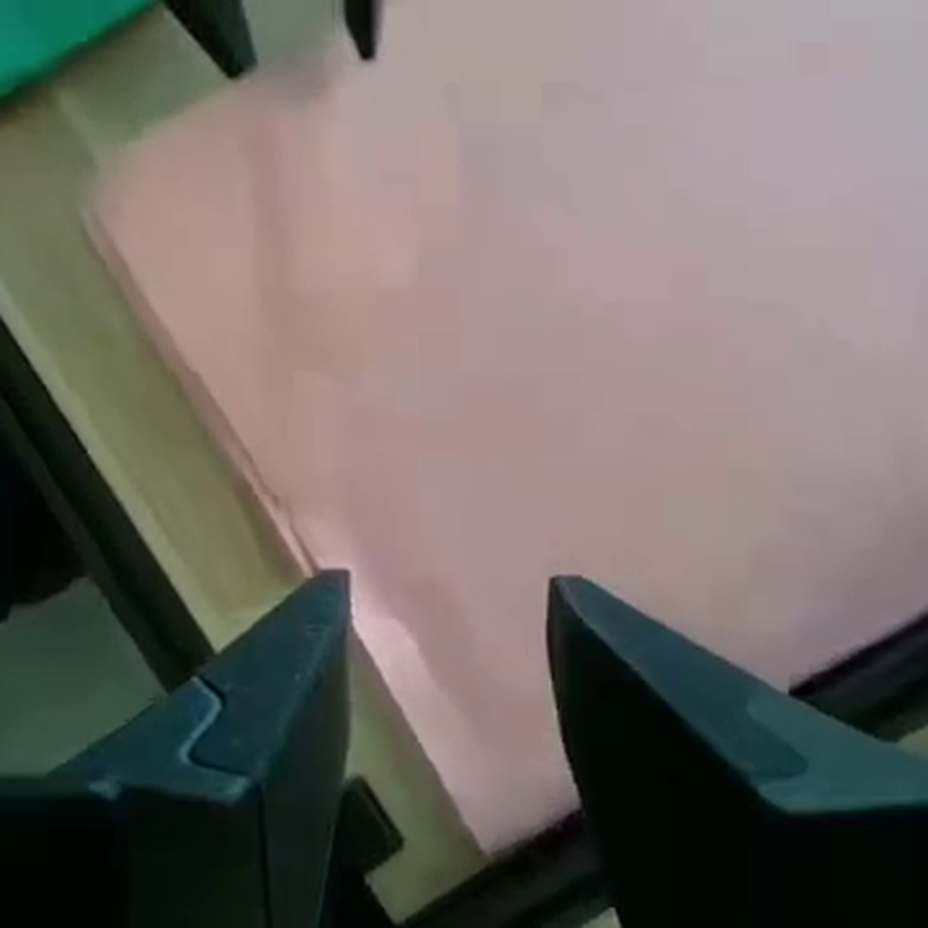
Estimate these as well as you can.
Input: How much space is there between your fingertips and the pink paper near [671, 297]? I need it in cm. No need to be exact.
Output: Looks like 17 cm.
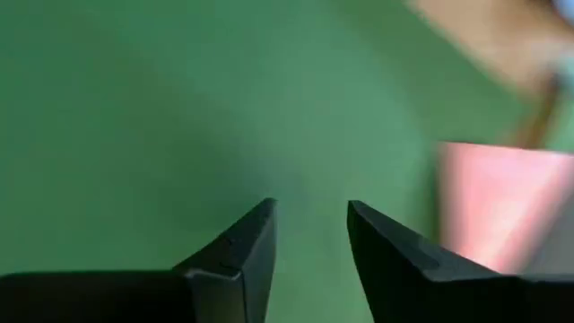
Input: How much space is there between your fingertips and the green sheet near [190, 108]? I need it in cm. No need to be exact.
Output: Looks like 6 cm.
